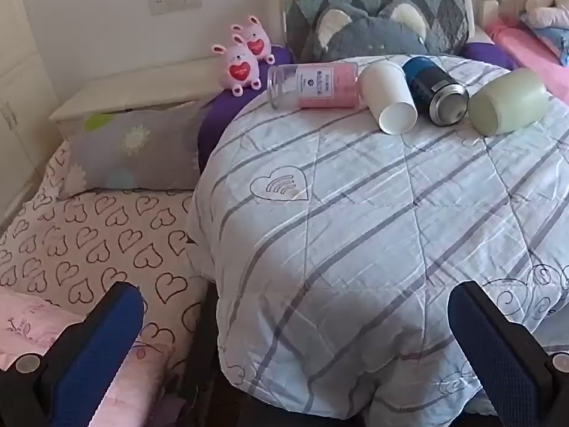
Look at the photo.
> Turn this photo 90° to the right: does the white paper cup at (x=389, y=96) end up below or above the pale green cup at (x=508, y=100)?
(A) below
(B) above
(B) above
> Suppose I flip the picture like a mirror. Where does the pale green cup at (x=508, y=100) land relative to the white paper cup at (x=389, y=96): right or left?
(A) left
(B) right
(A) left
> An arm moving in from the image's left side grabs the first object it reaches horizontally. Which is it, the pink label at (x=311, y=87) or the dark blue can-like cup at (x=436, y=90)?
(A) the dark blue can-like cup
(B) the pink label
(B) the pink label
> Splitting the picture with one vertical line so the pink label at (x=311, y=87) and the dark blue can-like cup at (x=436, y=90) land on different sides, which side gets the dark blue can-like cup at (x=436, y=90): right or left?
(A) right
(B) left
(A) right
